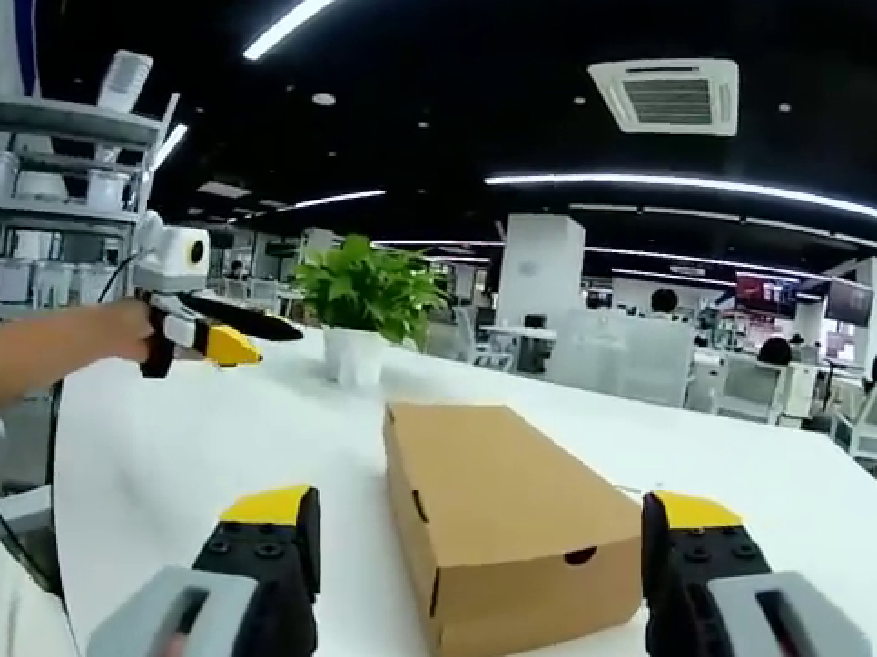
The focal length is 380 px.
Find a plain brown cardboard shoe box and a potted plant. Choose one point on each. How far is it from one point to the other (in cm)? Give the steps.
Plain brown cardboard shoe box: at (520, 541), depth: about 18.7 cm
Potted plant: at (371, 296), depth: about 78.2 cm
Offset across the image: about 28.9 cm
Depth offset = 78.2 - 18.7 = 59.5 cm
Total distance = sqrt(offset across the image^2 + depth offset^2) = sqrt(28.9^2 + 59.5^2) = 66.1 cm
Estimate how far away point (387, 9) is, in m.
1.724
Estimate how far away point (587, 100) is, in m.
2.440
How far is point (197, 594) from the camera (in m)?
0.043
